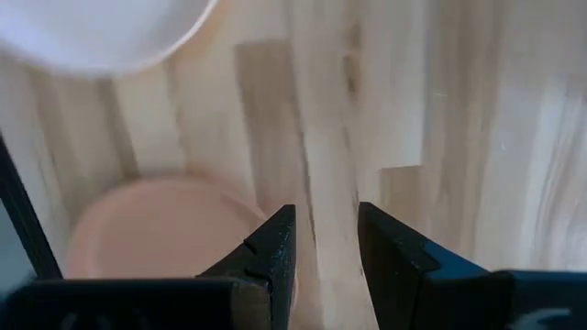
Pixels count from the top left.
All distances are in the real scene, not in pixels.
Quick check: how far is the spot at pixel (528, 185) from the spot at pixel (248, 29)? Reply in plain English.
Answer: The vector from the spot at pixel (528, 185) to the spot at pixel (248, 29) has a length of 24.9 cm.
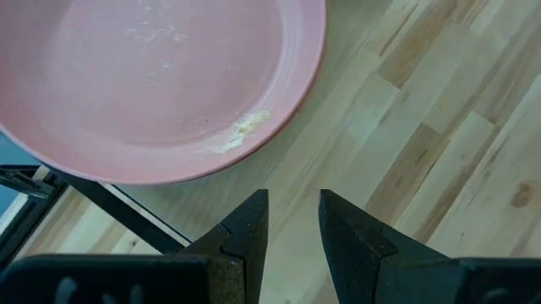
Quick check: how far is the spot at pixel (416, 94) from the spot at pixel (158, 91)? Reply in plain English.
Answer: The vector from the spot at pixel (416, 94) to the spot at pixel (158, 91) has a length of 31.6 cm.
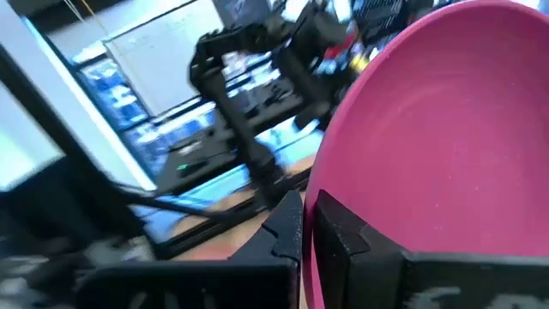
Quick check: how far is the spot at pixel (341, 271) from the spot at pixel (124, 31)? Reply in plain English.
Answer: The vector from the spot at pixel (341, 271) to the spot at pixel (124, 31) has a length of 354.4 cm.
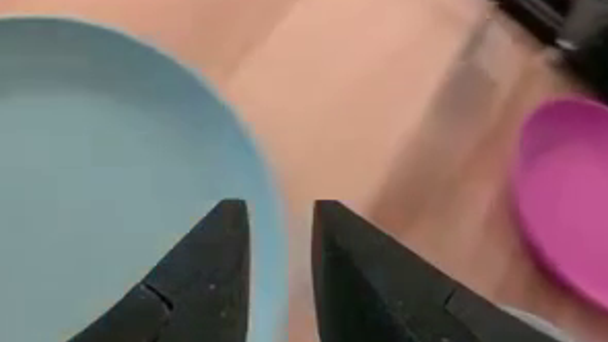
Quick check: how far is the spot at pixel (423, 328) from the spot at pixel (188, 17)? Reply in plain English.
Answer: The vector from the spot at pixel (423, 328) to the spot at pixel (188, 17) has a length of 28.5 cm.
